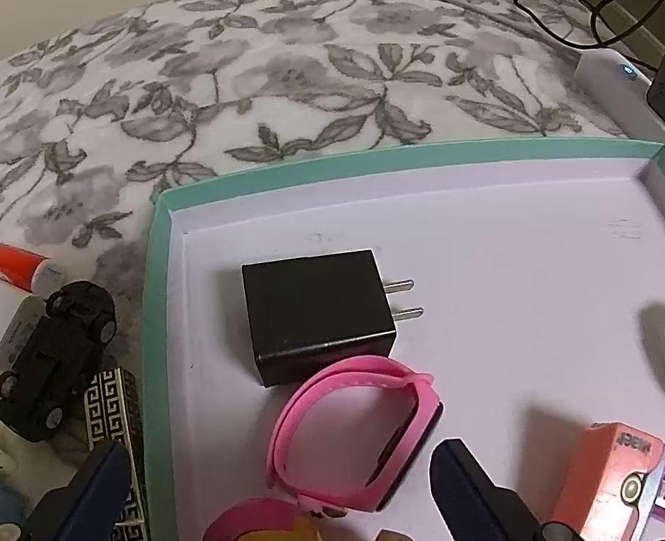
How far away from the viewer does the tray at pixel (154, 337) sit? 6.1 inches.
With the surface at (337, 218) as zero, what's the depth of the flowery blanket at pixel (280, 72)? 2.8 inches.
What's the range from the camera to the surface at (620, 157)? 8.5 inches.
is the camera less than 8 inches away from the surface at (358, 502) Yes.
